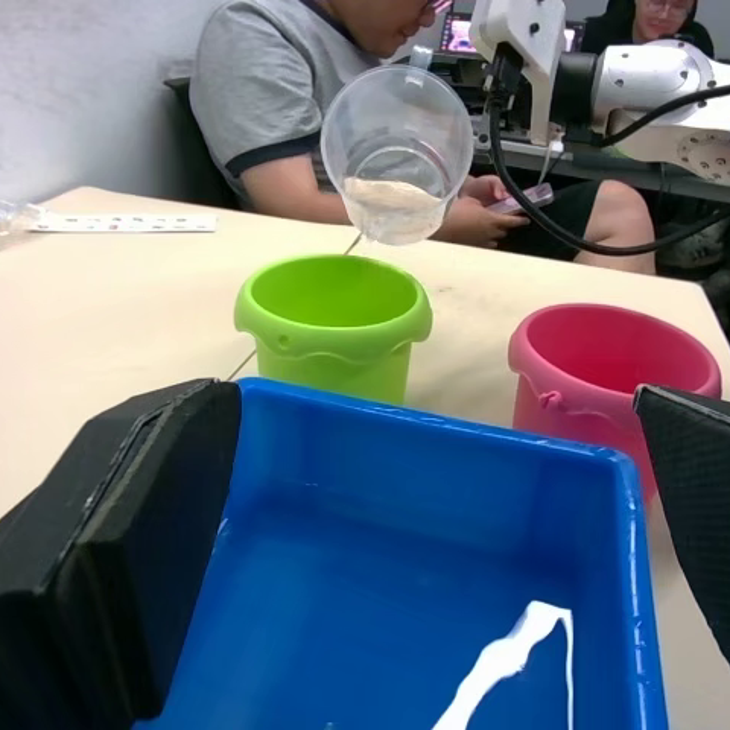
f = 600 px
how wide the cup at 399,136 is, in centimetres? Roughly 9.5 cm.
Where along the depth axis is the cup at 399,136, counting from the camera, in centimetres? I'd say 38.4 cm.
